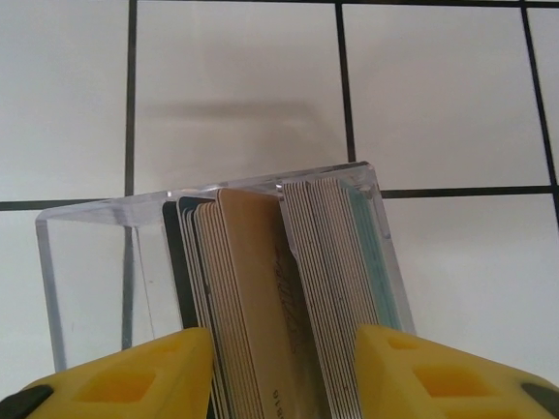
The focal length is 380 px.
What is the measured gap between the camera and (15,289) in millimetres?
153

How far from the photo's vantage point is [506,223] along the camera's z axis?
0.179m

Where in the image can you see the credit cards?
[257,288]

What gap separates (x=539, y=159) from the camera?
0.186 metres

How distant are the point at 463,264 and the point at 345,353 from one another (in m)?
0.099

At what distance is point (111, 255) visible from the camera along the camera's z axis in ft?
0.523

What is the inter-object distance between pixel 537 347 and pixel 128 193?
19.4 cm

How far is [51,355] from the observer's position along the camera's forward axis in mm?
151

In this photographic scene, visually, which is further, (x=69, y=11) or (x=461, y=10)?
(x=461, y=10)

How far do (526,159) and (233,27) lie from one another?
15.5cm

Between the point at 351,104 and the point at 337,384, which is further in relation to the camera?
the point at 351,104

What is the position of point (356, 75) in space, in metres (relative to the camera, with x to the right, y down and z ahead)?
(0.037, -0.064, 0.184)

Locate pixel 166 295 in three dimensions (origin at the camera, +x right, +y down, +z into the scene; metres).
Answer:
(-0.047, 0.036, 0.159)

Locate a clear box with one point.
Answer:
[82, 279]

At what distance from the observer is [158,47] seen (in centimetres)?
17.6

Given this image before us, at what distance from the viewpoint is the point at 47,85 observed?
168mm

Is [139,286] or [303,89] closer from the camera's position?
[139,286]

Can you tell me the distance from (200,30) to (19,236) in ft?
0.398

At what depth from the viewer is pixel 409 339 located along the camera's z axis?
0.265ft
